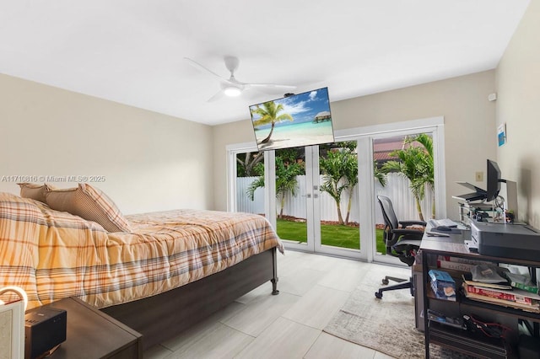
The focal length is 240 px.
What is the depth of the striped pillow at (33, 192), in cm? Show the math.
Edge pixels: (17, 183), (50, 191)
Actual span ≈ 26.8 cm
Apparent span = √((50 - 17)² + (191 - 183)²) = 34 px
Depth = focal length · actual span / apparent span = 240 · 26.8 / 34 = 189.2 cm
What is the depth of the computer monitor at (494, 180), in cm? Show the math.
Edge pixels: (490, 159), (490, 201)
Actual span ≈ 32.8 cm
Apparent span = 201 - 159 = 42 px
Depth = focal length · actual span / apparent span = 240 · 32.8 / 42 = 187.4 cm
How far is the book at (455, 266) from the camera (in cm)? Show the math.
Edge pixels: (437, 263), (471, 268)
Actual span ≈ 24.9 cm
Apparent span = √((471 - 437)² + (268 - 263)²) = 34 px
Depth = focal length · actual span / apparent span = 240 · 24.9 / 34 = 175.8 cm
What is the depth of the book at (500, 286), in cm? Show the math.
Edge pixels: (462, 279), (511, 286)
Actual span ≈ 30.1 cm
Apparent span = √((511 - 462)² + (286 - 279)²) = 49 px
Depth = focal length · actual span / apparent span = 240 · 30.1 / 49 = 147.4 cm
